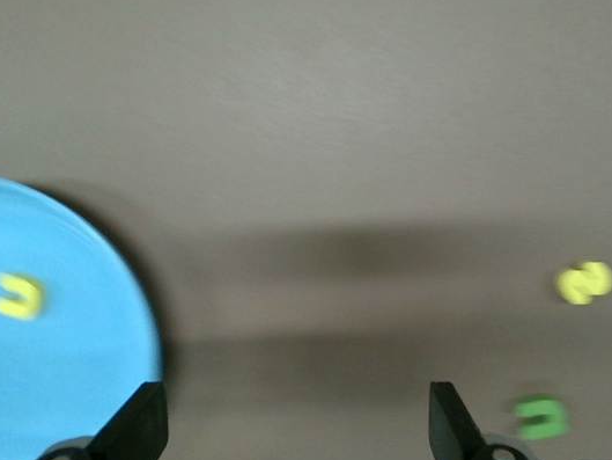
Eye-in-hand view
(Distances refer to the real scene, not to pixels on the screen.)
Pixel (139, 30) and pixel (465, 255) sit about 0.22 m from each other.
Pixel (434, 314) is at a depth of 0.26 m.
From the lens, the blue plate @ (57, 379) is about 0.27 m away.
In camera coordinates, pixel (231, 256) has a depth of 0.26 m.
